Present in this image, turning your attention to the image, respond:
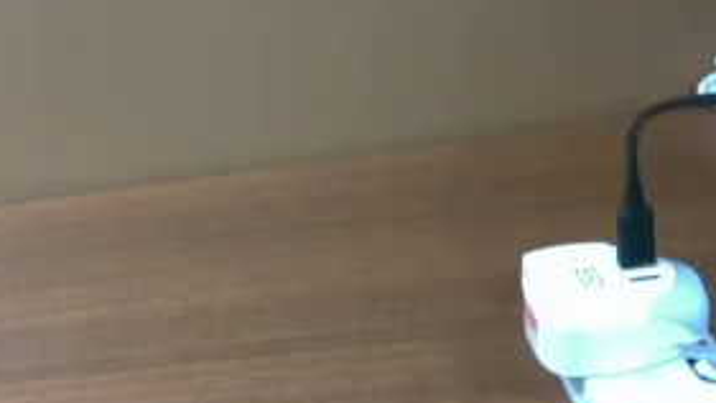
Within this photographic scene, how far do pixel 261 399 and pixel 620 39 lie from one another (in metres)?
0.39

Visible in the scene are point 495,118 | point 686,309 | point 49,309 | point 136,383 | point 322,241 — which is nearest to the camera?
point 686,309

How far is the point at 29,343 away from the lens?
0.45 meters

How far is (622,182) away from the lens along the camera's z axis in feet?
1.79

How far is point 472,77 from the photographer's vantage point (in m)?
0.62

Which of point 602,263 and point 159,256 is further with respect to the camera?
point 159,256

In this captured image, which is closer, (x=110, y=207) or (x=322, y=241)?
(x=322, y=241)

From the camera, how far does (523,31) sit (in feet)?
1.99

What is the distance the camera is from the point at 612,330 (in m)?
0.33

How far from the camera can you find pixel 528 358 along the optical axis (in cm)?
40.0

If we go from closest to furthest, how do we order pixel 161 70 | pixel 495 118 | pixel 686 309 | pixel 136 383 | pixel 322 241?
pixel 686 309, pixel 136 383, pixel 322 241, pixel 161 70, pixel 495 118

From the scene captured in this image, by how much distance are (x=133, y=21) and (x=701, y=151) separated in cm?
39.5

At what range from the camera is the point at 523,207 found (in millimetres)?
529

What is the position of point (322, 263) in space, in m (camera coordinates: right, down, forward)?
(-0.022, 0.037, 0.494)

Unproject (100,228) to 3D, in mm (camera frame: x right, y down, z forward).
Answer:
(-181, 19, 565)

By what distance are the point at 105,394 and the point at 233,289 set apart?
4.06 inches

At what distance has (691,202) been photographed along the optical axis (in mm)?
514

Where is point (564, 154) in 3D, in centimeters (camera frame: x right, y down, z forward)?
(14.0, -3.3, 58.9)

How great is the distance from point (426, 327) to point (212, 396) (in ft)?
0.37

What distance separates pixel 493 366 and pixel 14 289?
30.1 centimetres

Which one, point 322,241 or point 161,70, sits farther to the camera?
point 161,70

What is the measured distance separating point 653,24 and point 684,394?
35.6 cm

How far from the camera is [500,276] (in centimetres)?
46.5
